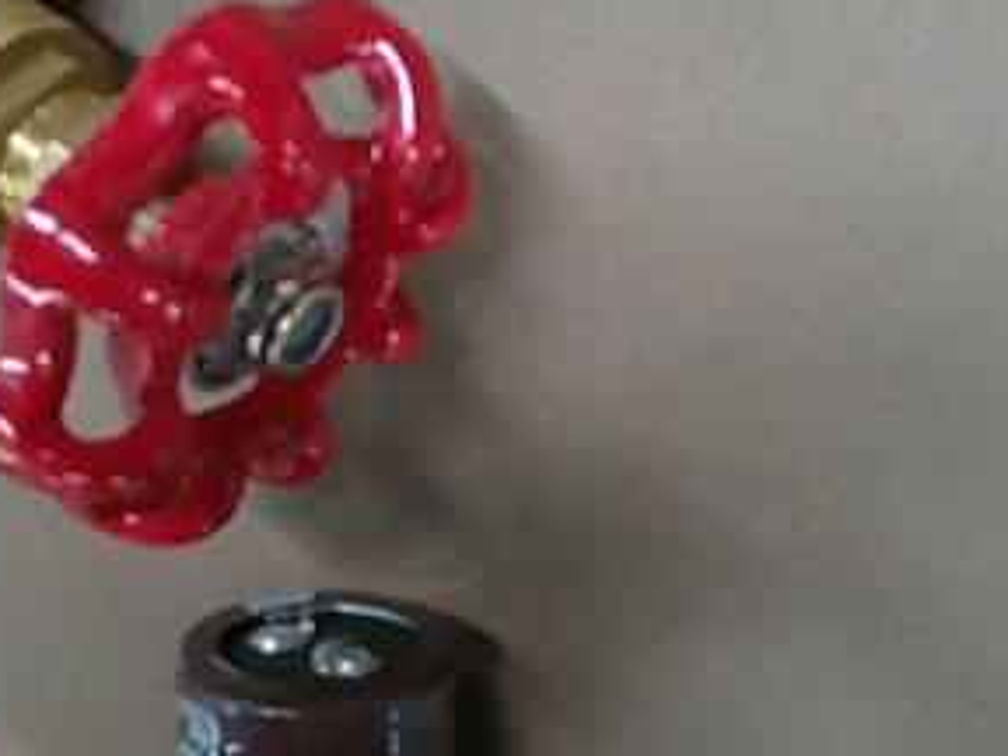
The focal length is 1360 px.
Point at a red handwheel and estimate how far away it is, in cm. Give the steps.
Pixel: (253, 288)
Endpoints: (54, 492), (407, 40)
Size in pixels = √((407 − 54)² + (492 − 40)²) = 574 px
Physical size ≈ 4.6 cm
Distance = focal length × physical size / size in pixels = 1360 × 4.6 / 574 = 10.9 cm
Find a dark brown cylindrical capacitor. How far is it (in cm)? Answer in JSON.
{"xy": [316, 698], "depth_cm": 13.2}
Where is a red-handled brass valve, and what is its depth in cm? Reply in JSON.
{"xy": [201, 218], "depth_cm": 10.1}
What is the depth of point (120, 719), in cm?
16.7
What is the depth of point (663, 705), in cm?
14.7
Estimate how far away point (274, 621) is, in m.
0.15
